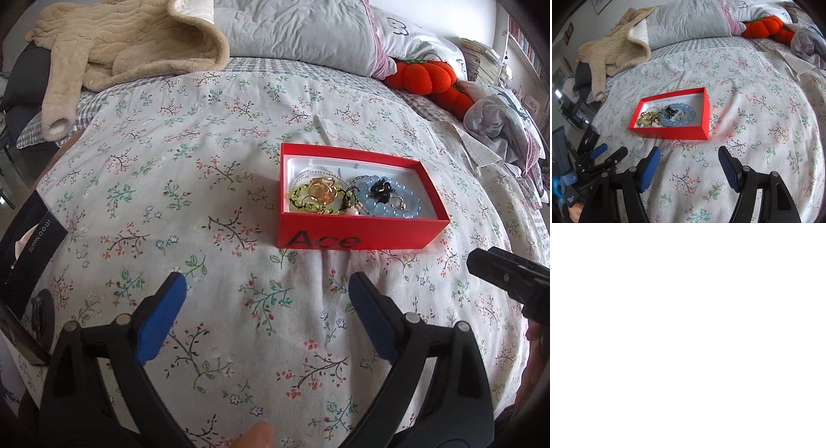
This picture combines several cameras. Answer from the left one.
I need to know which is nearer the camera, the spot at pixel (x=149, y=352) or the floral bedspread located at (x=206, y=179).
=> the spot at pixel (x=149, y=352)
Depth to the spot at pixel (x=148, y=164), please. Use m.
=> 0.252 m
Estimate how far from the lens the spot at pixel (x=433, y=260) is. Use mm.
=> 185 mm
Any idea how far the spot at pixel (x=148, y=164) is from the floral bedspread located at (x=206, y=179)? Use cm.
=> 9.3 cm
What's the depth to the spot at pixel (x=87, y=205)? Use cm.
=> 20.8 cm
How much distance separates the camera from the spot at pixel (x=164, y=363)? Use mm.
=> 124 mm
